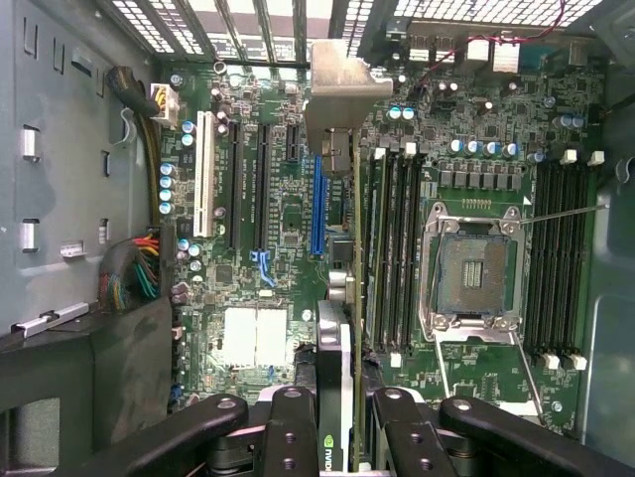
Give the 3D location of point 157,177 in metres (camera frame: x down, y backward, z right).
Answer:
(-0.047, -0.278, -0.114)

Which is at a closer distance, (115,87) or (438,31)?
(115,87)

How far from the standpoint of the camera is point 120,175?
0.24m

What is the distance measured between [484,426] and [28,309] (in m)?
0.18

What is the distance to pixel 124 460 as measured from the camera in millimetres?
75

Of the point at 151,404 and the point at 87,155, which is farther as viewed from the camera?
the point at 151,404

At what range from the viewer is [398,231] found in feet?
0.93

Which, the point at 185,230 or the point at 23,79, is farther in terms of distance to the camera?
the point at 185,230

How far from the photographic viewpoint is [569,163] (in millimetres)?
276

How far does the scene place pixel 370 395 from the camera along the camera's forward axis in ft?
0.37

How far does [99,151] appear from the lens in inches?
8.45

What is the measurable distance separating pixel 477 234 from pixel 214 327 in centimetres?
20.5

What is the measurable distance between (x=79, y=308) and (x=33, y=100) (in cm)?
9.9

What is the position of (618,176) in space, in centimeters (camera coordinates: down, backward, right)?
(-4.7, -27.2, 21.2)

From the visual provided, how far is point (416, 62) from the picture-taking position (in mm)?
267

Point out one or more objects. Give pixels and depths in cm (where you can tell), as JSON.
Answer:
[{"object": "gpu", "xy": [338, 98]}, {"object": "motherboard", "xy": [268, 258], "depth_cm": 28.2}, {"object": "case", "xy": [61, 150], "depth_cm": 18.2}]

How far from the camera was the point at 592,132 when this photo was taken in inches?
11.24

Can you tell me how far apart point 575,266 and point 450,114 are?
0.15 meters
